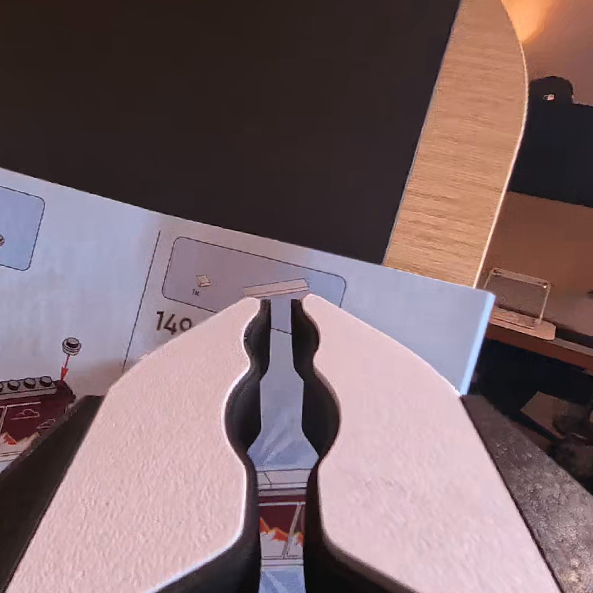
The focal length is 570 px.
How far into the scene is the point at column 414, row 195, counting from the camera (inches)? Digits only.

6.2

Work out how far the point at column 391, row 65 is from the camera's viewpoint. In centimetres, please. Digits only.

16.1

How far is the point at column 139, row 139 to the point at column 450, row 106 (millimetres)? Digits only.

90

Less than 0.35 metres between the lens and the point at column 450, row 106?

yep

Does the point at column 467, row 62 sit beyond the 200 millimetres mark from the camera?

nope

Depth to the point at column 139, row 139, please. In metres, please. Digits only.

0.175

